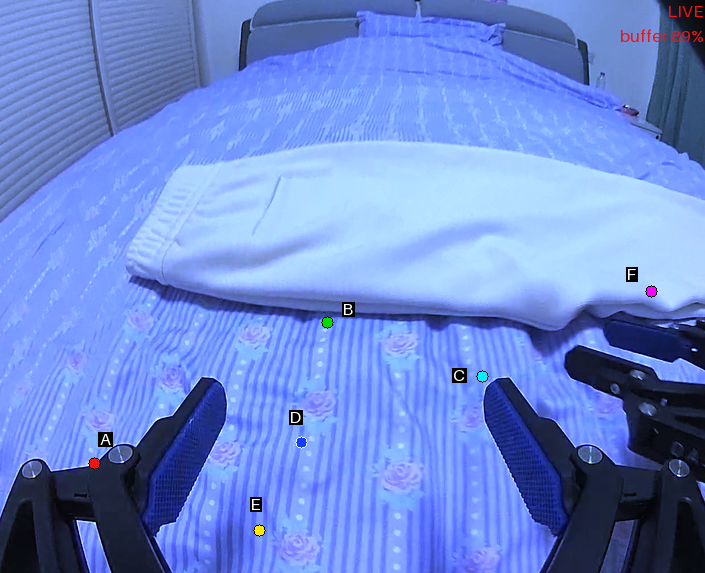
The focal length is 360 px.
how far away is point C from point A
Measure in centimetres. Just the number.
25.9

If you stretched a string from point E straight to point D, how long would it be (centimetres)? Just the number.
5.7

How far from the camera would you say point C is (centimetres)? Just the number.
20.3

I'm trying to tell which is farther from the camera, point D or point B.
point B

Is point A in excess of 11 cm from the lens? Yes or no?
yes

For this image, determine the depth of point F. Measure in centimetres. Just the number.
23.2

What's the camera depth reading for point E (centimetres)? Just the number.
14.7

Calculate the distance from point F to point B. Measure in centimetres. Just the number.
28.5

